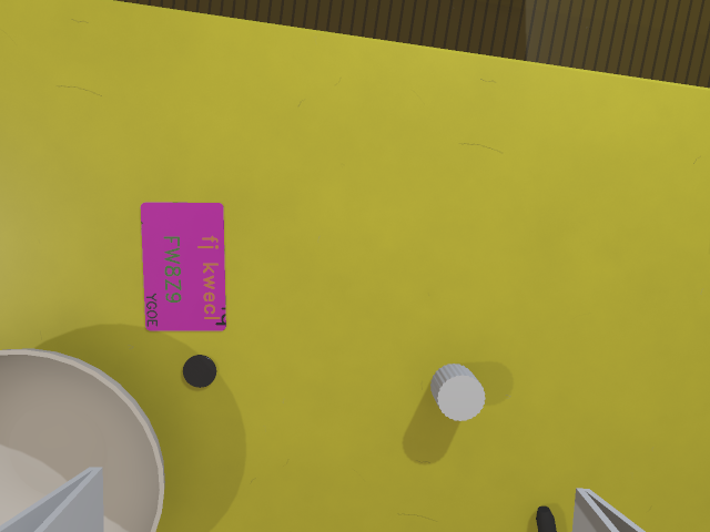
Q: How far does the camera sit from the coin near (200, 370)?
A: Roughly 388 mm
Q: Determine whether the bowl near (20, 443) is positioned at a distance of less than 660 mm from the camera. Yes or no?
A: Yes
Q: camera to the cap near (457, 392) distance pls
A: Roughly 377 mm
Q: Estimate the camera's range to the spot at (691, 255).
A: Roughly 398 mm
Q: What's the distance to the spot at (212, 431) from the camera position?
A: Roughly 397 mm
Q: What's the depth of the card near (183, 266) in this frame?
A: Roughly 379 mm
